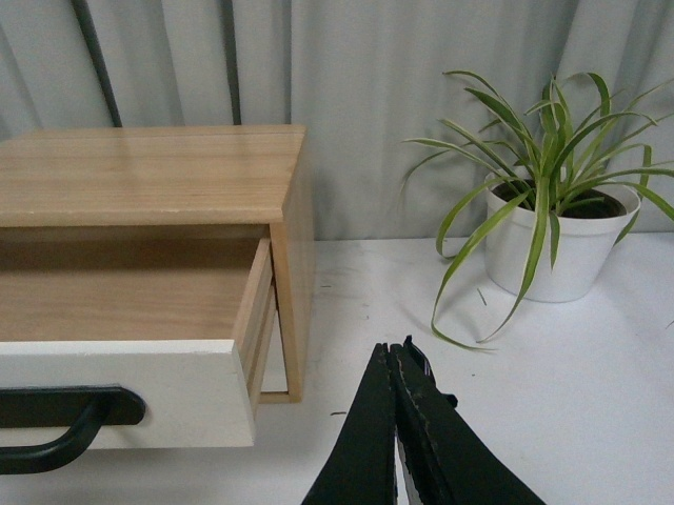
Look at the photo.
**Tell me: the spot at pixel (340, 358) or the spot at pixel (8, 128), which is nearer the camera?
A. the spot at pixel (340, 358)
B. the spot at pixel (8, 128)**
A. the spot at pixel (340, 358)

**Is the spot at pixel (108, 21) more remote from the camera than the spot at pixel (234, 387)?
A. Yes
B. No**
A. Yes

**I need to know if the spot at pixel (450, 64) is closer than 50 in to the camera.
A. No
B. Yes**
B. Yes

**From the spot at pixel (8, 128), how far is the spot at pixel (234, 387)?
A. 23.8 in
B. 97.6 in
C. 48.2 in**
A. 23.8 in

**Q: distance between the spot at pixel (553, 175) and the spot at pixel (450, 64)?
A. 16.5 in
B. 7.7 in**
B. 7.7 in

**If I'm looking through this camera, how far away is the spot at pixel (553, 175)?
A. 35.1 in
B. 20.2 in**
B. 20.2 in

